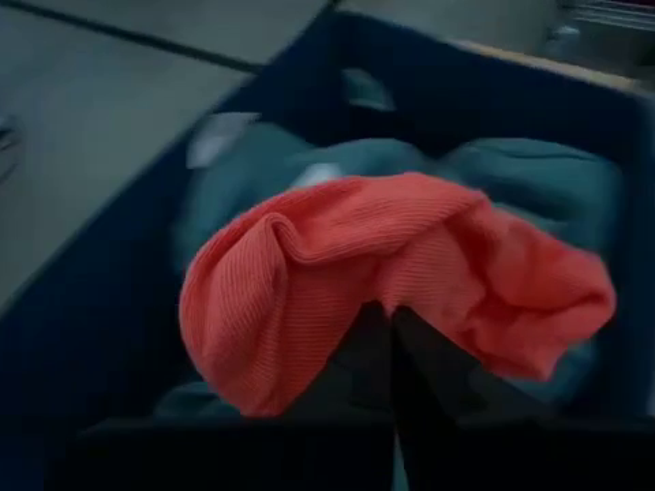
The z-distance from the camera to the point at 261,229 is 10.7 centimeters.
The distance between the lens and the point at 156,42 is 232.8 centimeters.
The depth of the point at 429,79 is 35.8 centimeters.
The point at 328,90 sits 38.8 centimeters from the camera.
Looking through the camera, the point at 157,70 is about 220.7 centimeters away.
The depth of the point at 591,109 is 29.8 centimeters.
